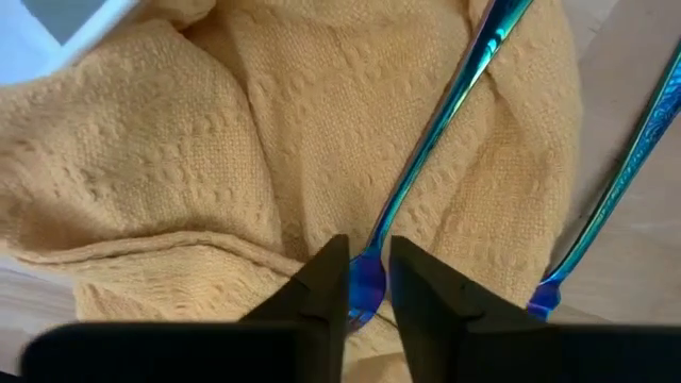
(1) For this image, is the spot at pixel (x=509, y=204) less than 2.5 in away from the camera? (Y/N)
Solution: N
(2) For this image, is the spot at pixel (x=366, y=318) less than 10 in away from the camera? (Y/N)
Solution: Y
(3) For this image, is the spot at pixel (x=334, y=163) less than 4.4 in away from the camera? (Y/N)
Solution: N
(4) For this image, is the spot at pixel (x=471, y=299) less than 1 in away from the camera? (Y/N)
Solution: N
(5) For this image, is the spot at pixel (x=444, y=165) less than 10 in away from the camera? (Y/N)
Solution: Y
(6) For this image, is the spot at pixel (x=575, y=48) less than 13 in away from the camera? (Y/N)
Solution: Y
